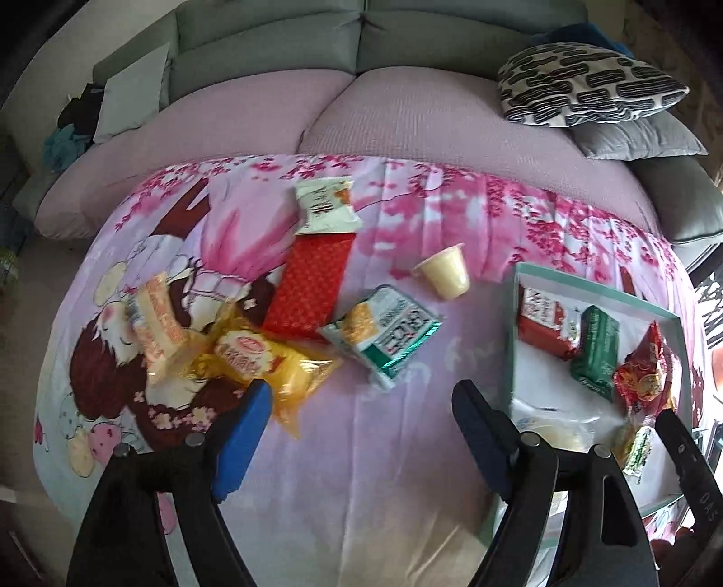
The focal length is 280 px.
What distance separates the tray seen at 515,316 from the camera? Reply in plain English.
About 19.0 centimetres from the camera.
Point 384,534 — depth? Reply in plain English.
Around 15.0 centimetres.
How far away does point 410,301 sit from the point where this was shot? Reply in plain English.
Its depth is about 20.4 centimetres.
Of point 532,211 and point 482,518, is the latter farther from the camera? Answer yes or no.
No.
I want to know how far point 233,527 is from the camera. Reply in plain English.
About 15.0 centimetres from the camera.
Is point 457,155 less than 20 centimetres from the camera? Answer yes or no.
No.
